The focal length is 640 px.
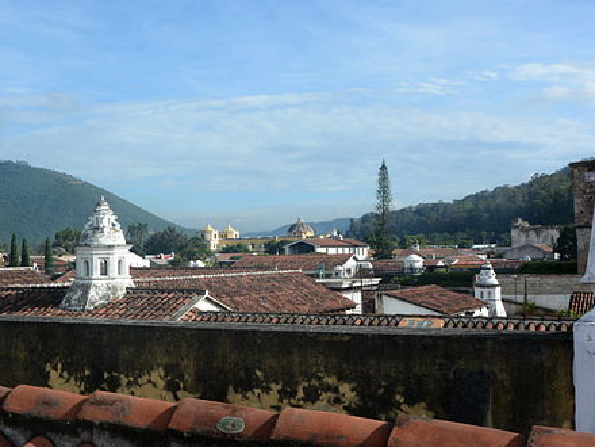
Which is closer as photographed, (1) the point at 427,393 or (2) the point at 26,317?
(1) the point at 427,393

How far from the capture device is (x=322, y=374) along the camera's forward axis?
13.4 ft

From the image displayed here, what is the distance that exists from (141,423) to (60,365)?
2.81 m

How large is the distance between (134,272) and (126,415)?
33.0 meters

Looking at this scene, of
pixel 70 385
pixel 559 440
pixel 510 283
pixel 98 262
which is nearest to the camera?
pixel 559 440

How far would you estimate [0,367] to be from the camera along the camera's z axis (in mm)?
5158

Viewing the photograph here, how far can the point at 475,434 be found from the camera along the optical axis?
6.79 feet

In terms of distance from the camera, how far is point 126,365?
468 centimetres

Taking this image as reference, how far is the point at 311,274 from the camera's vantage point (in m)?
44.8

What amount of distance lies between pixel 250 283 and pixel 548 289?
17142mm

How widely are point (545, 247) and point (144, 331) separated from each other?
2608 inches

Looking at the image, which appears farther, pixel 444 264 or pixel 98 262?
pixel 444 264

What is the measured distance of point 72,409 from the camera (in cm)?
260

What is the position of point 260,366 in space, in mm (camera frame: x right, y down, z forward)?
(-251, 960, 4253)

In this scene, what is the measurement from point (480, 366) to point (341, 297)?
22627mm

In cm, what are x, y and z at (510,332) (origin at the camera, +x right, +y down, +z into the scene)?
(123, 63, 374)

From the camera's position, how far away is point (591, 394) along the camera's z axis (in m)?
3.55

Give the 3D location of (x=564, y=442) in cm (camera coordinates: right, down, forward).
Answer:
(80, 66, 194)

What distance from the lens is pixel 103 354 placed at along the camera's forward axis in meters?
4.76

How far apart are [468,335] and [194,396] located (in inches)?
76.2

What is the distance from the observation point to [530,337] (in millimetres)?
3706

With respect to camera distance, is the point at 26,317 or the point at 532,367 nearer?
the point at 532,367

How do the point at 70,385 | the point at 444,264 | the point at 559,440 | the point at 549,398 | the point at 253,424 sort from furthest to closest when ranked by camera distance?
the point at 444,264 → the point at 70,385 → the point at 549,398 → the point at 253,424 → the point at 559,440
